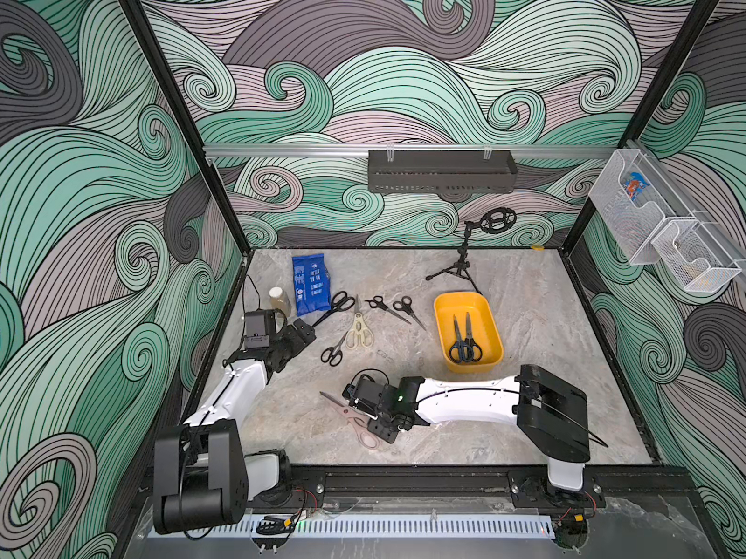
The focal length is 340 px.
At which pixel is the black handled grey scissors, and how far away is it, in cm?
(334, 356), 95.9 cm
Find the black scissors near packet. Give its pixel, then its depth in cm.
(340, 302), 107.9 cm
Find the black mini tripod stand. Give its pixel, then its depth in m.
(492, 221), 0.953 m
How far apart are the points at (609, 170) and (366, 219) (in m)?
0.733
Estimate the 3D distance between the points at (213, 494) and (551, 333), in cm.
92.3
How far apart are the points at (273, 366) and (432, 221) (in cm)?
75.9
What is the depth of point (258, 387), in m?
0.594
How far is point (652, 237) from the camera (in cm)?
74.8
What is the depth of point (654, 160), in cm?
85.5
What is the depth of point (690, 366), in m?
0.772
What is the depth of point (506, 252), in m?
1.238
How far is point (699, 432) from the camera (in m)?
0.748
